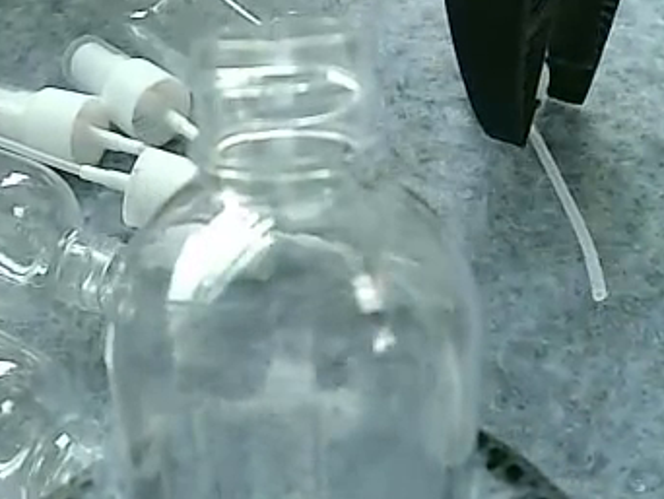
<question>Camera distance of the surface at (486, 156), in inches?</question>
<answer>11.0 inches</answer>
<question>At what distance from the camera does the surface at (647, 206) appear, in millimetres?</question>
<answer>269 millimetres</answer>
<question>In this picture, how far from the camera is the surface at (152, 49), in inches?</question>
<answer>12.0 inches</answer>
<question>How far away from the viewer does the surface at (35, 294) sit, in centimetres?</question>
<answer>23.1 centimetres</answer>
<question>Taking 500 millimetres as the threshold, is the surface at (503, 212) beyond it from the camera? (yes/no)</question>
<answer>No</answer>
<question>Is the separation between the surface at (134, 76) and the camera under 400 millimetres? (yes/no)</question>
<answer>Yes</answer>
